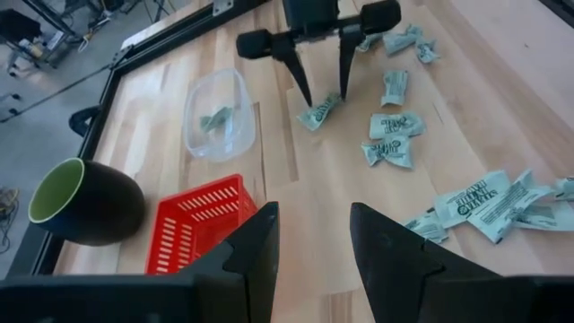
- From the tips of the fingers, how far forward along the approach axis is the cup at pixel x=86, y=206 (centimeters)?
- 19.7 centimeters
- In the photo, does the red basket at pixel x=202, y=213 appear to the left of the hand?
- yep
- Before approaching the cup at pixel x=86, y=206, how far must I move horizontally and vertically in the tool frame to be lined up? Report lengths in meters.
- left 0.245 meters / down 0.104 meters
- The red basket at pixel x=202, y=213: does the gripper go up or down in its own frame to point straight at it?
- down
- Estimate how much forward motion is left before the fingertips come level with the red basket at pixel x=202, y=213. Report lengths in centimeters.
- 20.7 centimeters
